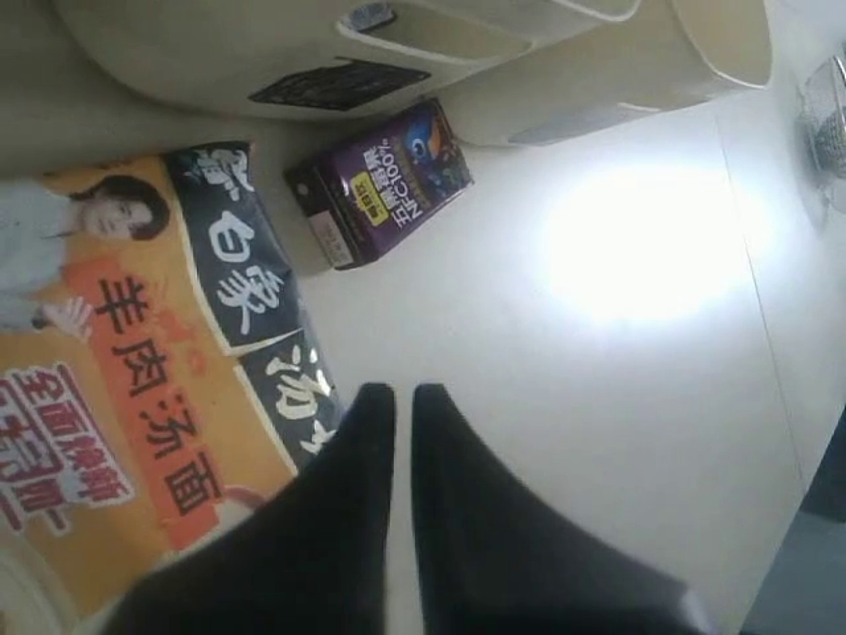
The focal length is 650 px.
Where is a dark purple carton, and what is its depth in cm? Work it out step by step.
Position in the image: (365, 192)
Opposite edges: (359, 135), (410, 233)
Span in the image = sqrt((410 - 359)^2 + (233 - 135)^2) = 110 px
Physical span: about 4.9 cm
Depth = focal length * physical span / span in the image = 650 * 4.9 / 110 = 29.0 cm
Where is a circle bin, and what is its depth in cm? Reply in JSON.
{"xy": [682, 53], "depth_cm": 27.9}
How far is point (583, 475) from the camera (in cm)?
42.6
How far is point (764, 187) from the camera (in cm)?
86.0
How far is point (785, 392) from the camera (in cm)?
77.3
